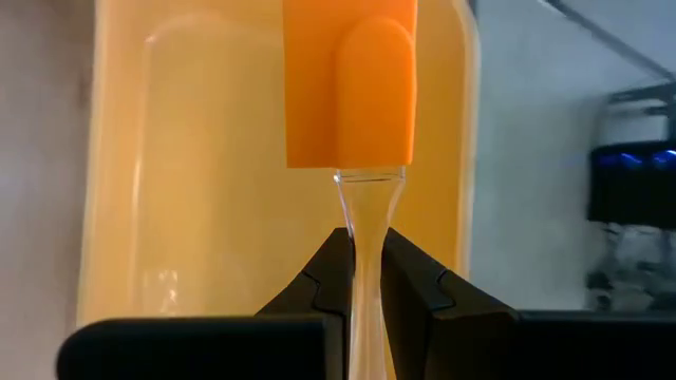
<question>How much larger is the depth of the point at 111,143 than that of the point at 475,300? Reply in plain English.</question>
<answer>Close to 8.6 centimetres.</answer>
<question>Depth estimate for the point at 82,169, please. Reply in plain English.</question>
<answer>Its depth is about 14.5 centimetres.</answer>
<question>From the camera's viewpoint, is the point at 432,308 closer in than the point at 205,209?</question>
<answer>yep</answer>
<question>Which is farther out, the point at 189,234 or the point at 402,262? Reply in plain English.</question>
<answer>Probably the point at 189,234.</answer>
